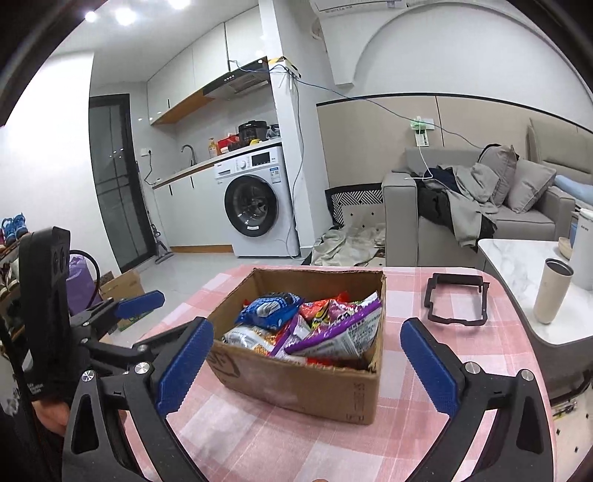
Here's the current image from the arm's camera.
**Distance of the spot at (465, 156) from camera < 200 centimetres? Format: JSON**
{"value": true}

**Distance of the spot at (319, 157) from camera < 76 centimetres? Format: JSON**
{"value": false}

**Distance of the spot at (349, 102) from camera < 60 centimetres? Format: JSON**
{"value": false}

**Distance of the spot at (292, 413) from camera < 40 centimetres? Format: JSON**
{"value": true}

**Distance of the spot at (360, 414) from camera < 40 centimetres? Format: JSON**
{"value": true}

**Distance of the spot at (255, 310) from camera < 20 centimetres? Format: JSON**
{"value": false}

